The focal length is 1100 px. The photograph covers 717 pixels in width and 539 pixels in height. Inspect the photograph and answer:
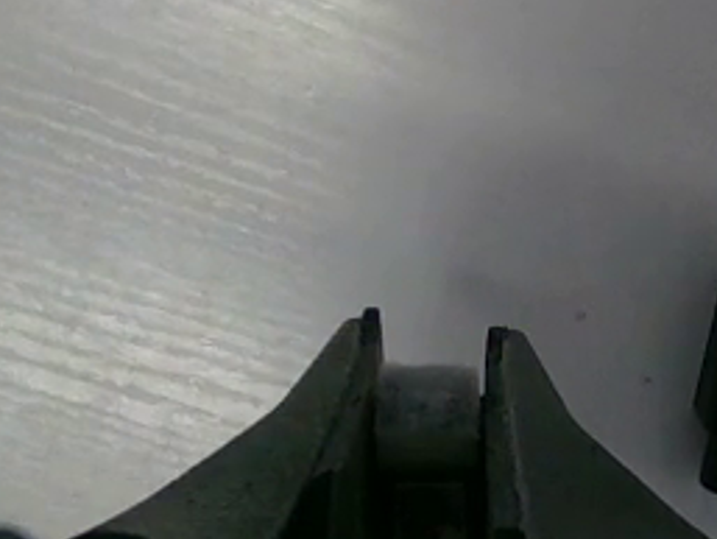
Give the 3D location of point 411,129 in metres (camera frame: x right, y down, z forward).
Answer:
(0.009, -0.022, 0.173)

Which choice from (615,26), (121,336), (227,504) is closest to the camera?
(227,504)

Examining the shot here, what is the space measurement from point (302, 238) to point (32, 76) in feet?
0.161

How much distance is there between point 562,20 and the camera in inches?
6.53

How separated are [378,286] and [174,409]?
41 mm

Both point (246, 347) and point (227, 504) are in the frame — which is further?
point (246, 347)

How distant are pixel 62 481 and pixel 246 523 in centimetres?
11.8

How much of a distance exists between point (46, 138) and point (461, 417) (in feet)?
0.295

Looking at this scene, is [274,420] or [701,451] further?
[701,451]

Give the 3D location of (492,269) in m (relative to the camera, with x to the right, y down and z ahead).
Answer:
(0.022, 0.000, 0.177)

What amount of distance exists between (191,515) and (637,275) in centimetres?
10.7

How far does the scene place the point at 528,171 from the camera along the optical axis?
173mm

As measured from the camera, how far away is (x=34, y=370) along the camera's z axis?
0.190m

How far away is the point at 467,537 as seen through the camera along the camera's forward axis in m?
0.130

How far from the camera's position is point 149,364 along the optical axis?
187 mm

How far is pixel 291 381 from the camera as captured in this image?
0.186 m

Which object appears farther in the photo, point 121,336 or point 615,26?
point 121,336

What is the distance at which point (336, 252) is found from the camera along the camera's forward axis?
17.9cm

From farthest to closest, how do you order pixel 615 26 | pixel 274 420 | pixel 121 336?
pixel 121 336, pixel 615 26, pixel 274 420

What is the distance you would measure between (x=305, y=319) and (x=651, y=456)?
6.3 centimetres

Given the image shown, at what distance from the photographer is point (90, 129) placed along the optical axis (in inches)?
7.01

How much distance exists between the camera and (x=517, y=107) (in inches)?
6.70

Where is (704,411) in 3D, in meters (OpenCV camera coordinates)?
(0.056, 0.023, 0.173)
